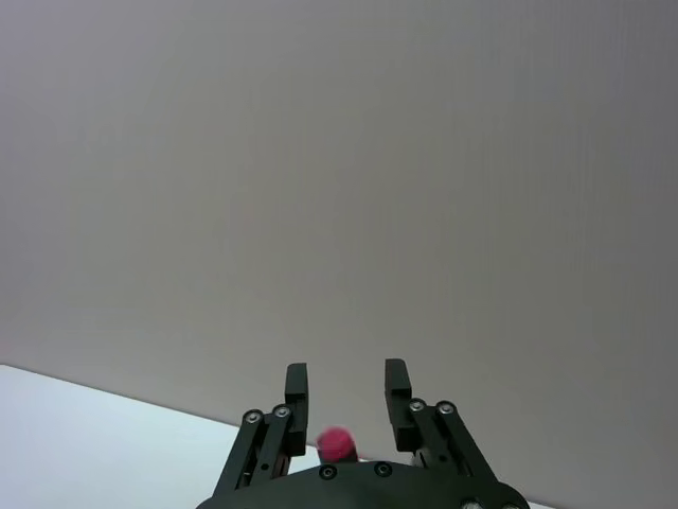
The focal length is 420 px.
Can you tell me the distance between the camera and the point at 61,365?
0.58 metres

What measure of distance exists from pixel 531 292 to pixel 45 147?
48.1 cm

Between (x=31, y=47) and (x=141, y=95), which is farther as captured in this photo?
(x=31, y=47)

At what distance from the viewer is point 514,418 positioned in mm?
299

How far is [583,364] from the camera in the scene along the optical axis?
262 millimetres

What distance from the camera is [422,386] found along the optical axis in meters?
0.33

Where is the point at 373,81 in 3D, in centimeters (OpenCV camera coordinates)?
(2.3, -10.9, 26.2)

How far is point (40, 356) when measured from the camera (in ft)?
1.99

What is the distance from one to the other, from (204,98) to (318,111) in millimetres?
102

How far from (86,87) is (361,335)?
0.33m

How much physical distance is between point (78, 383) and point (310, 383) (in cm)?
38.8

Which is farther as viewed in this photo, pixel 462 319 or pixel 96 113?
pixel 96 113

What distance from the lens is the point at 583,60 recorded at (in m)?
0.21

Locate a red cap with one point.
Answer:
(337, 442)

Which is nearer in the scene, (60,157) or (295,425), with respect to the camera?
(295,425)

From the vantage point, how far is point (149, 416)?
46.8 centimetres

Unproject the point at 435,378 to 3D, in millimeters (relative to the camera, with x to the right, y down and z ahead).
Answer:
(76, 94, 317)

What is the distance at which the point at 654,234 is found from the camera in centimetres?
22.1
